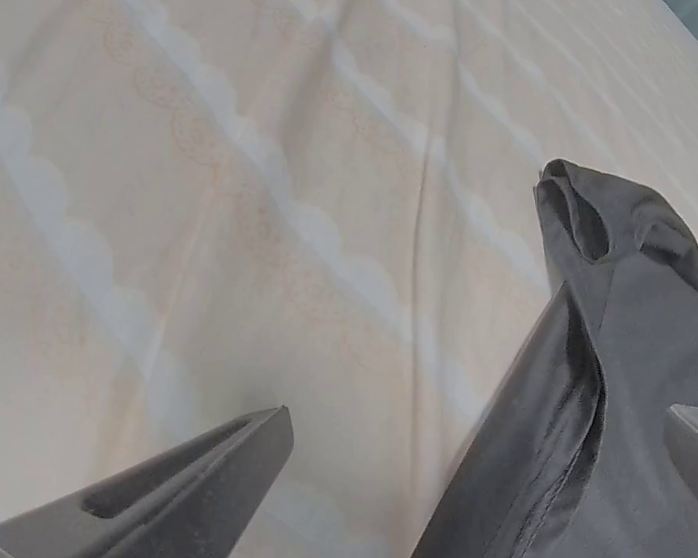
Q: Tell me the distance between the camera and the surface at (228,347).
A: The depth is 13.2 centimetres.
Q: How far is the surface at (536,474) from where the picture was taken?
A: Roughly 14.1 centimetres.
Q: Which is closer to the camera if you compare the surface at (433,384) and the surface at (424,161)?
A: The surface at (433,384) is closer.
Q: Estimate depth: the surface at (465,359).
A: Close to 15.6 centimetres.
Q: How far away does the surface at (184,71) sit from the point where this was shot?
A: Roughly 15.7 centimetres from the viewpoint.
